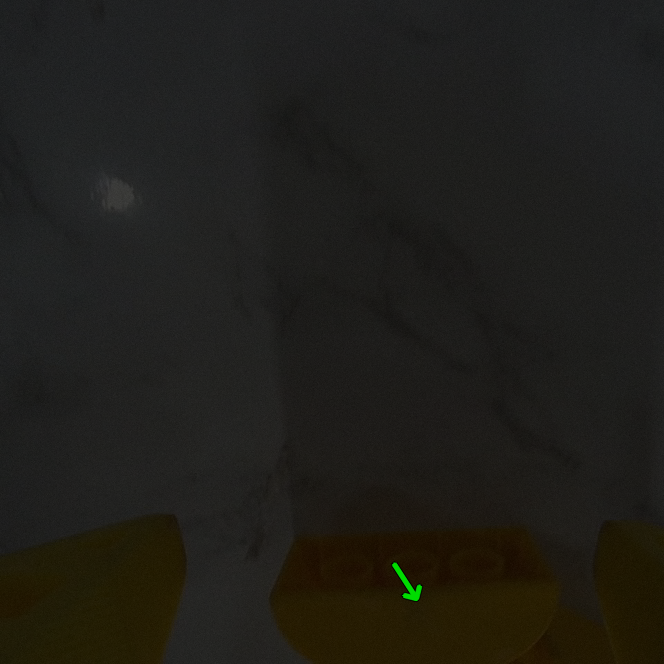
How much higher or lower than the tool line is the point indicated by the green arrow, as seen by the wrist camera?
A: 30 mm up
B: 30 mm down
B
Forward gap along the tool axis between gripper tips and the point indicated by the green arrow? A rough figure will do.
14 mm
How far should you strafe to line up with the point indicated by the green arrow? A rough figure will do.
5 mm right
